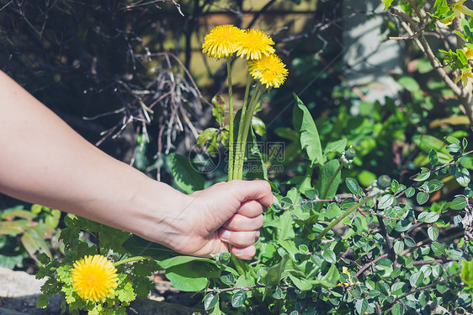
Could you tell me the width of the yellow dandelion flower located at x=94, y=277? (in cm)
5.1 centimetres
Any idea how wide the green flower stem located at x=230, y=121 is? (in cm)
0.4 centimetres
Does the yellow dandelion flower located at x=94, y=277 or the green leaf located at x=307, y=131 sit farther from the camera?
The green leaf
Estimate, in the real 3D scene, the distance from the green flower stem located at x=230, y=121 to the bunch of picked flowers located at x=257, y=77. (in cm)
7.1 centimetres
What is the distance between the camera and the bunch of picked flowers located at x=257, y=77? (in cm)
73.2 centimetres
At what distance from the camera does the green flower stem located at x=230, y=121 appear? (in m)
0.772 metres
